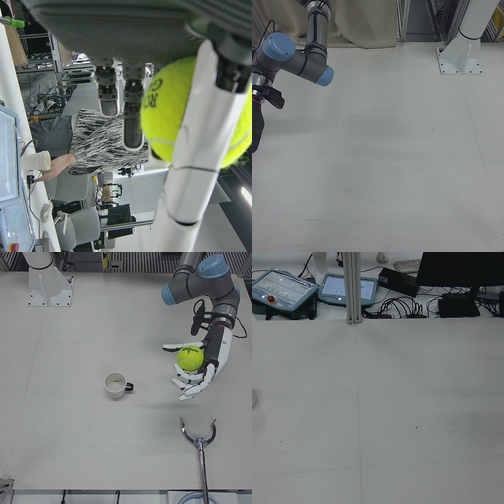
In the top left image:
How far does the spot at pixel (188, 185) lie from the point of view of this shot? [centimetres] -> About 7.6 cm from the camera.
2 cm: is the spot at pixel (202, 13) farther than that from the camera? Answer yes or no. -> yes
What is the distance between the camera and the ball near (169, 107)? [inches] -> 3.4 in from the camera.
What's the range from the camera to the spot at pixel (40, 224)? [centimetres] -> The depth is 128.5 cm.
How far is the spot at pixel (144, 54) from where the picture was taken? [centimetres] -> Approximately 9.0 cm.
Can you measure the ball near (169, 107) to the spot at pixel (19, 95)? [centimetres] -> They're about 121.9 cm apart.
